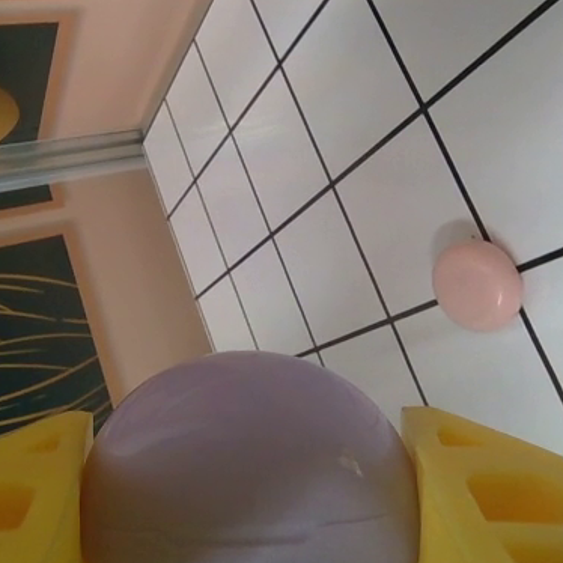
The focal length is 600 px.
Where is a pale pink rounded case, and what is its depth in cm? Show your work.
Location: (476, 283)
Edge pixels: (469, 242), (488, 331)
Span in pixels = √((488 - 469)² + (331 - 242)²) = 91 px
Real span ≈ 4.7 cm
Depth = focal length × real span / span in pixels = 600 × 4.7 / 91 = 31.0 cm
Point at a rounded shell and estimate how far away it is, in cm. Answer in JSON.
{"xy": [252, 486], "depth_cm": 7.1}
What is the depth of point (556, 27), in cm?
25.7
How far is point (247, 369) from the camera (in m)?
0.083
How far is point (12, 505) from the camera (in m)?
0.067
